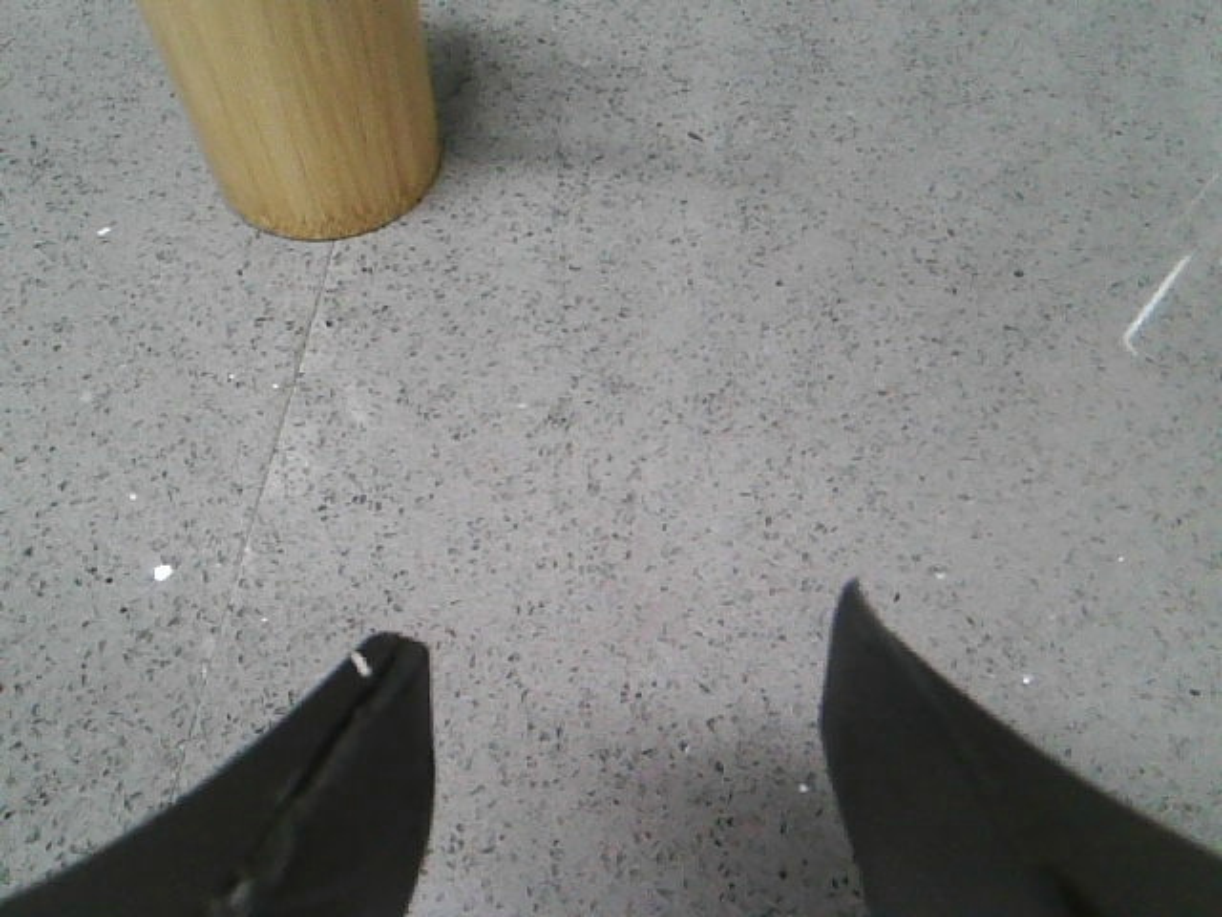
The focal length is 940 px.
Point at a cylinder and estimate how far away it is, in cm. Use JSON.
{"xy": [308, 106], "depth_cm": 27.9}
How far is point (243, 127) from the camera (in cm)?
28.5
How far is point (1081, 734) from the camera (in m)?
0.249
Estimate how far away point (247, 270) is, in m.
0.321
